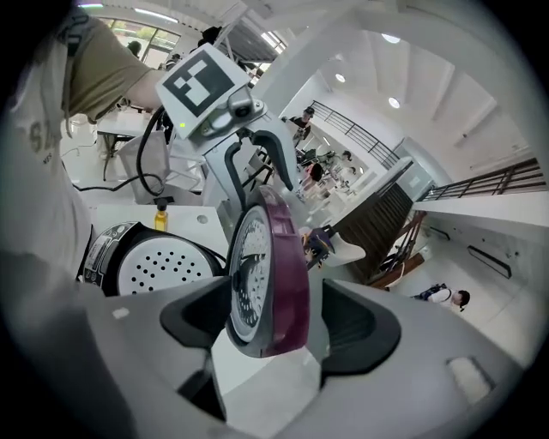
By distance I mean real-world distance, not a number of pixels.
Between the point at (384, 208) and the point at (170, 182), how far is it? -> about 454cm
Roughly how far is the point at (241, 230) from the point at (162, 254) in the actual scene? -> about 25cm
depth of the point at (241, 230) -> about 29cm
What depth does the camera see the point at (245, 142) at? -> about 102cm
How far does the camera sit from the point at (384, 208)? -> about 306cm
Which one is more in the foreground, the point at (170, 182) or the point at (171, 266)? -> the point at (171, 266)
